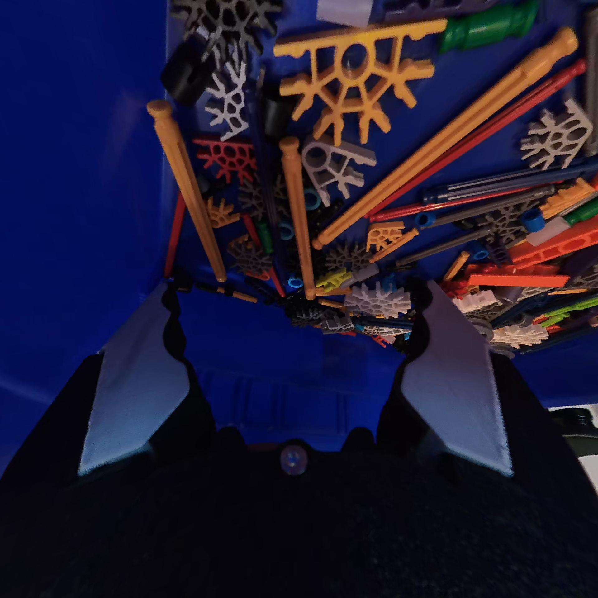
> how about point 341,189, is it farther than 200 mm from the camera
no
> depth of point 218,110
approx. 7.1 cm
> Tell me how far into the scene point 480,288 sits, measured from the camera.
approx. 13.5 cm
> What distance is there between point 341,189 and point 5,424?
approx. 11.6 cm
